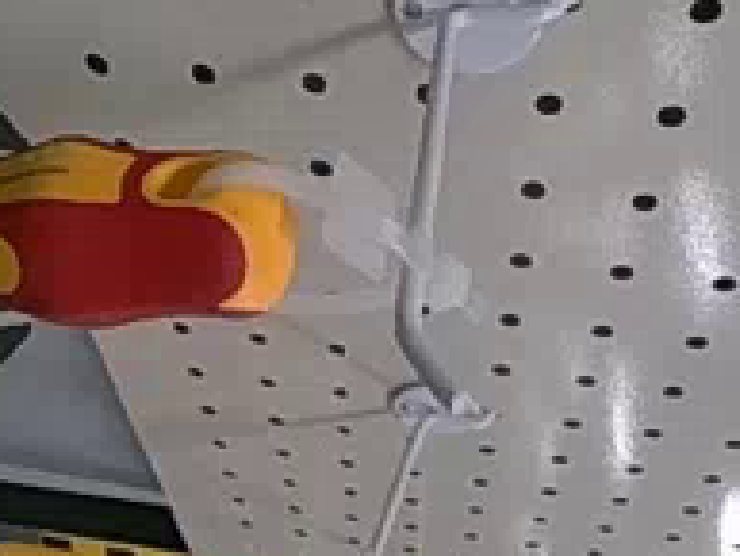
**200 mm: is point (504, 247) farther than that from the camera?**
Yes

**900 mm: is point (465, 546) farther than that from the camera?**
No

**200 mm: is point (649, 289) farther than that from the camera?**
Yes

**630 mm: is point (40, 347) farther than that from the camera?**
No

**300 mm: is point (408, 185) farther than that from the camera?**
No

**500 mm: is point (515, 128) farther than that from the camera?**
No

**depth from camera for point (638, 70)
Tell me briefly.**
Estimated at 188 mm.

